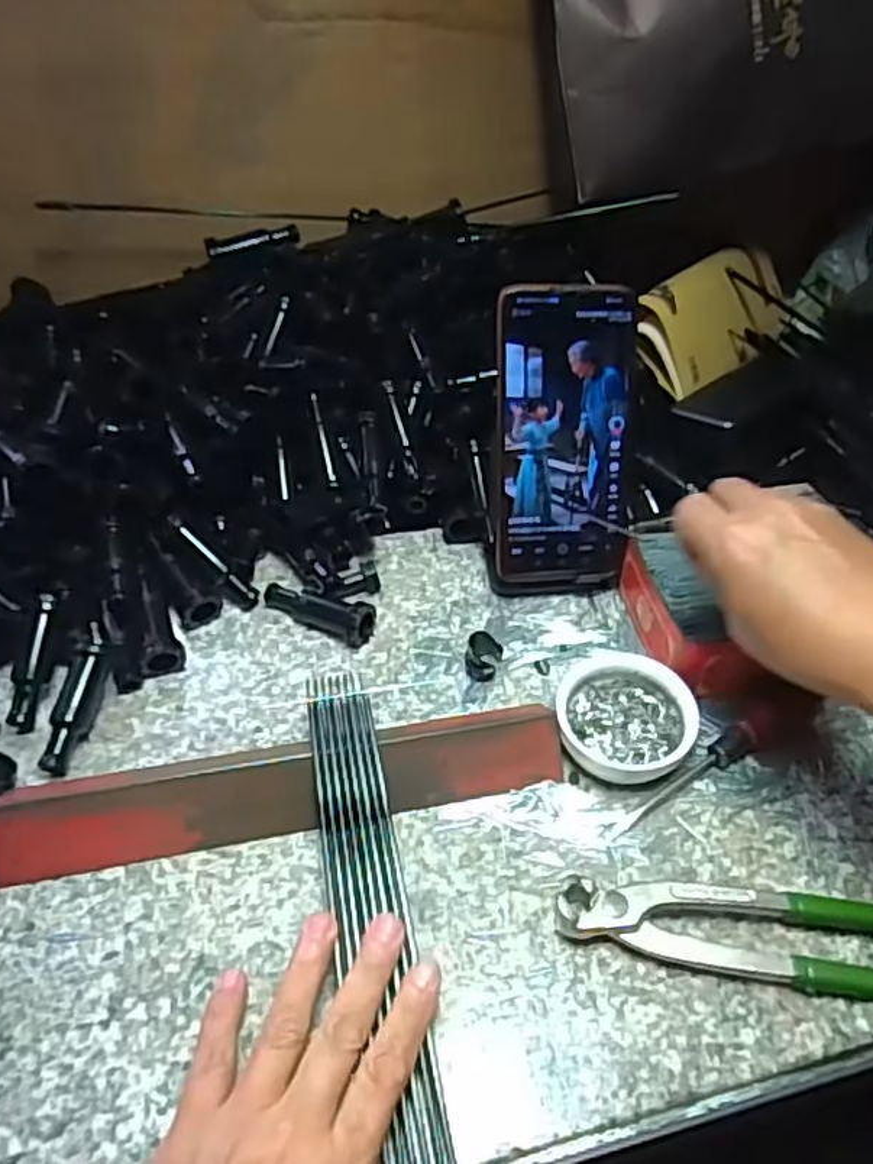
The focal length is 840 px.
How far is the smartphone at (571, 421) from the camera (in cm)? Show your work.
Opposite edges: (568, 283), (556, 592)
Real span across the view: about 17.6 cm
Span in pixels = sqrt((568 - 556)^2 + (592 - 283)^2) = 309 px
Depth = focal length * real span / span in pixels = 840 * 17.6 / 309 = 47.8 cm
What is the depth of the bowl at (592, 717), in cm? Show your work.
Opposite edges: (555, 717), (700, 717)
Real span across the view: about 7.5 cm
Span in pixels = 700 - 555 = 145 px
Depth = focal length * real span / span in pixels = 840 * 7.5 / 145 = 43.4 cm
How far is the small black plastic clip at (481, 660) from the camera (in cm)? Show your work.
Opposite edges: (483, 630), (483, 683)
Real span across the view: about 2.9 cm
Span in pixels = 683 - 630 = 53 px
Depth = focal length * real span / span in pixels = 840 * 2.9 / 53 = 46.0 cm
